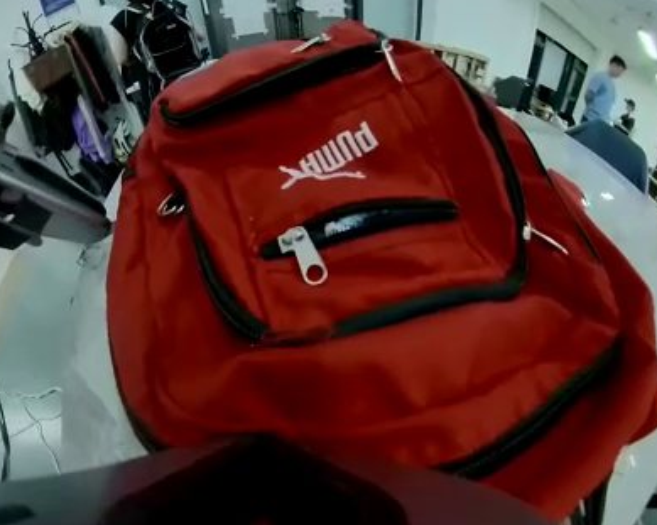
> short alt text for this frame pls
Puma bag on a white table
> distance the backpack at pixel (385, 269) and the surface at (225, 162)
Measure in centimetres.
14.9 cm.
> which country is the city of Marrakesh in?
Morocco
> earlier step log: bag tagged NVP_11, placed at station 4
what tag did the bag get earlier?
NVP_11
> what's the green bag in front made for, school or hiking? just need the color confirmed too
The bag in front is red, not green, and I can't tell what it's made for.
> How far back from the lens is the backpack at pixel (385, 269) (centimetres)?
14.2 cm.
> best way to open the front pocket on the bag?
pull the zipper tab gently
